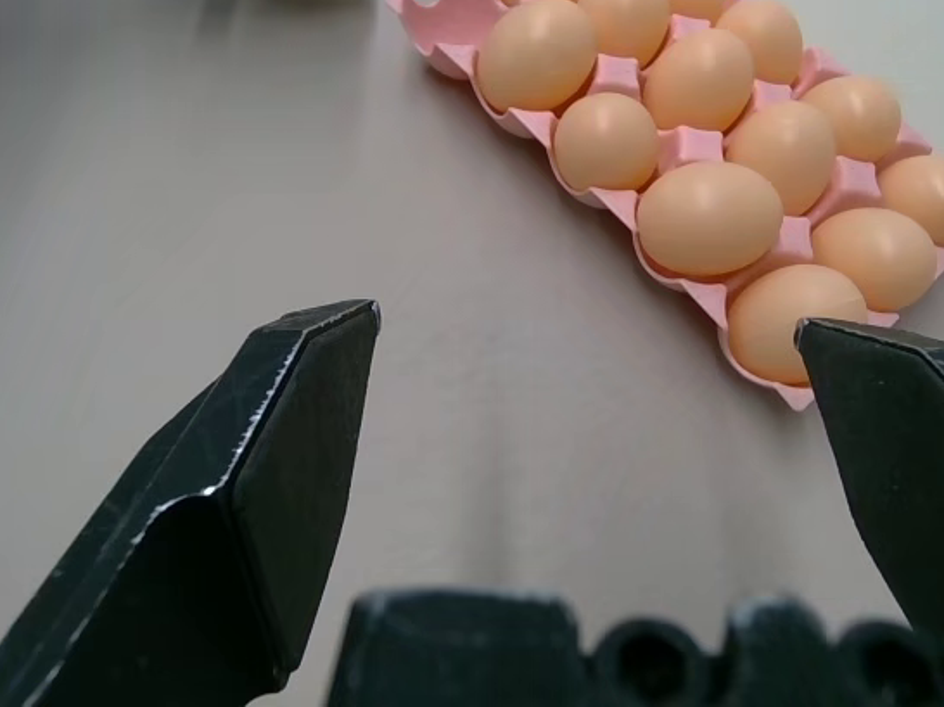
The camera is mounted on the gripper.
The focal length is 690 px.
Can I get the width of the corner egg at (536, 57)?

1.8in

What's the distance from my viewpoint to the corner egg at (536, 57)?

10.0in

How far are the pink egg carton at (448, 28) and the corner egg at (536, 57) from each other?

2.8in

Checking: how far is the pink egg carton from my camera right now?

12.0in

